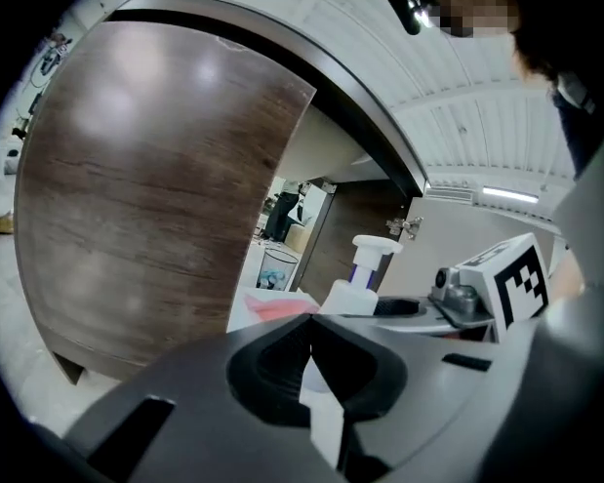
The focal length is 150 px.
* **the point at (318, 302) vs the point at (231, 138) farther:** the point at (318, 302)
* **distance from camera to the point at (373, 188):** 19.0 inches
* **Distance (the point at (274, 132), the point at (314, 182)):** 21.9 inches
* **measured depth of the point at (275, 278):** 35.2 inches
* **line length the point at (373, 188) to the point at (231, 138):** 19.5 inches
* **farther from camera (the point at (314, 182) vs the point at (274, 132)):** the point at (314, 182)
